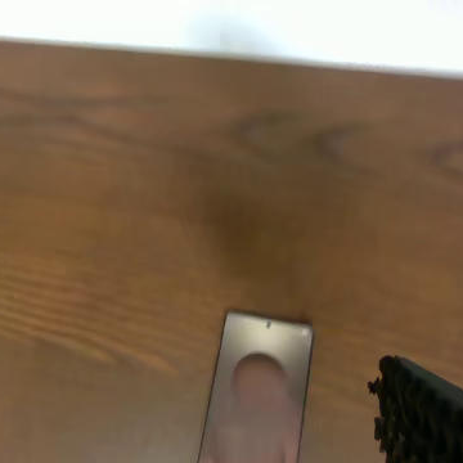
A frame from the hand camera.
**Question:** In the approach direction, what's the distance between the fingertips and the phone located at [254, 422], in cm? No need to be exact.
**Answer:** Roughly 16 cm ahead of the tips.

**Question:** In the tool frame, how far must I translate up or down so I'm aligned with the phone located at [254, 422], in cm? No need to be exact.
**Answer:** It's 21 cm down.

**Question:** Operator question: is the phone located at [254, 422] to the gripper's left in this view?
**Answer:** No

